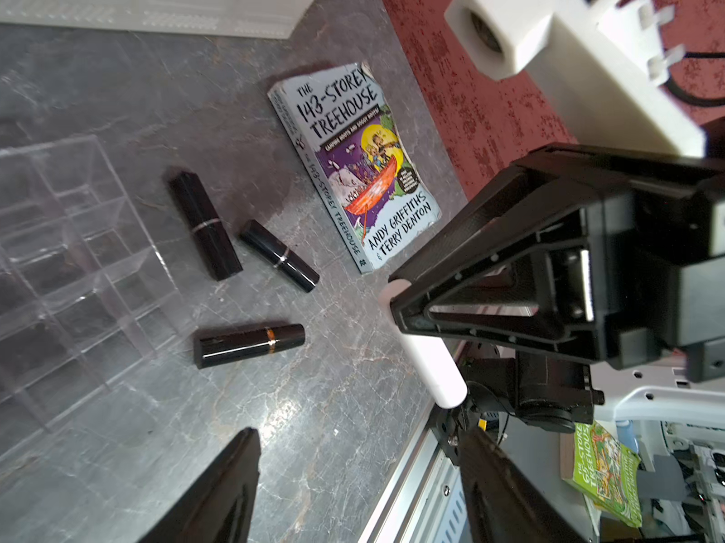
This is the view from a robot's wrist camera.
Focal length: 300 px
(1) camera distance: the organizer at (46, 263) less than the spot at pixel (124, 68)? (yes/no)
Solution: Yes.
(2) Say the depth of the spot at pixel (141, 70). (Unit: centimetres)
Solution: 22.3 cm.
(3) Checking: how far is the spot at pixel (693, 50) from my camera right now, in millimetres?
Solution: 394 mm.
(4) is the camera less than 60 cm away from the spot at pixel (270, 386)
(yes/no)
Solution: Yes.
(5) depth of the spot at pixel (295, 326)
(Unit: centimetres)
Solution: 25.1 cm.
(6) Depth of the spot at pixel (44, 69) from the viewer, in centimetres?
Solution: 18.4 cm.
